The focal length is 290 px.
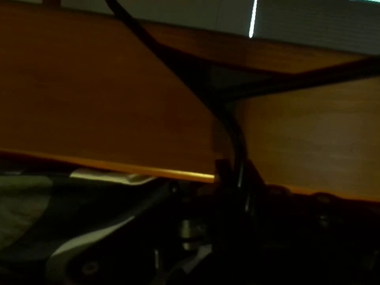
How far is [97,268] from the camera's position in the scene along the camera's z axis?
0.266 feet

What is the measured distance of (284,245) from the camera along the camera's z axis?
97 millimetres

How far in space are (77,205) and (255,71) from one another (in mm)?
141

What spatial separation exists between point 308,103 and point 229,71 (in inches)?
2.15

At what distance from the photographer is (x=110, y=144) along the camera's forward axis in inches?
6.98

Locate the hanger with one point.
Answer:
(197, 79)

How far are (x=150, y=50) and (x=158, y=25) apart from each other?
0.017m

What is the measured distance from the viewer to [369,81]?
19.2 cm

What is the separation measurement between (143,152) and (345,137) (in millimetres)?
129

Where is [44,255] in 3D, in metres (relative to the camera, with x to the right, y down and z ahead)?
(-0.093, 0.072, 0.182)

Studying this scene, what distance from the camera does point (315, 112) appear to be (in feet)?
0.619

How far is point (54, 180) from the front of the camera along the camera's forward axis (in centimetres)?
17.9

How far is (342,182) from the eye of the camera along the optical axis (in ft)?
0.626

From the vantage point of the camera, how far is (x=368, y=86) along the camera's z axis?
0.629 ft

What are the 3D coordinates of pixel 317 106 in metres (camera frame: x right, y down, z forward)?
(0.081, -0.023, 0.189)
